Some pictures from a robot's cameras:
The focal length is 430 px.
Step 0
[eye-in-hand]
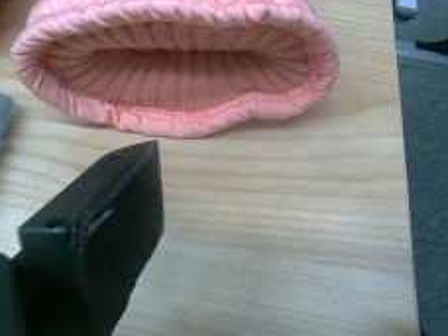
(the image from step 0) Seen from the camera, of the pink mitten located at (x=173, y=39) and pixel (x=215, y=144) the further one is pixel (x=215, y=144).
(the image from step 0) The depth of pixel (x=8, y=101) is 15.7 cm.
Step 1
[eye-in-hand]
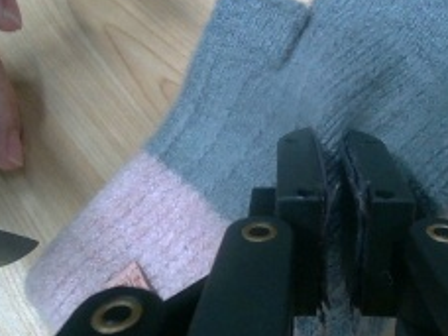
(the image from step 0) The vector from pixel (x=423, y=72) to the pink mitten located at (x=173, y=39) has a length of 114.9 cm.
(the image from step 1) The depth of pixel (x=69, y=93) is 21.0 cm.
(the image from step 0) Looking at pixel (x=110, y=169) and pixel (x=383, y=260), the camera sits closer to pixel (x=110, y=169).
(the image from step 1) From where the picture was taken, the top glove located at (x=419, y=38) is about 9.3 cm away.
